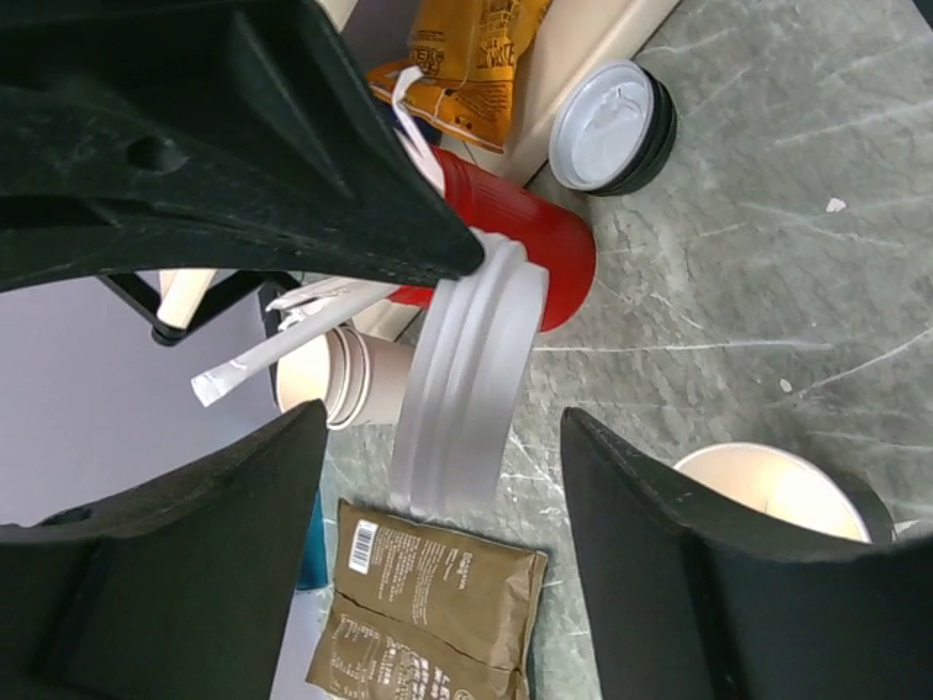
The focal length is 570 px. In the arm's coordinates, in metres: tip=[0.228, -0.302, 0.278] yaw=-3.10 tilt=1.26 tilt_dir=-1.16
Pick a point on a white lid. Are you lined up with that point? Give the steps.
White lid: pixel (601, 124)
Where the gripper would land, going straight down: (442, 421)
Offset right in the picture ≈ -0.094 m (measured in the arm's xy plane; from this camera angle, the point appears right of the landing spot)
Offset up in the picture ≈ 0.235 m
Picture right, in the arm's axes = (cos(yaw), sin(yaw)) = (cos(-3.10), sin(-3.10)) = (-0.999, -0.042)
Picture up, in the arm's axes = (-sin(yaw), cos(yaw)) = (0.042, -0.999)
Move = offset right × picture right + offset up × picture up = -0.094 × (-0.999, -0.042) + 0.235 × (0.042, -0.999) = (0.104, -0.231) m
New position = tip + move = (0.228, -0.302) + (0.104, -0.231) = (0.332, -0.533) m
Length of the move = √(0.104² + (-0.231)²) = 0.253 m
Lined up (within 0.02 m)? 0.253 ≥ 0.02, so no
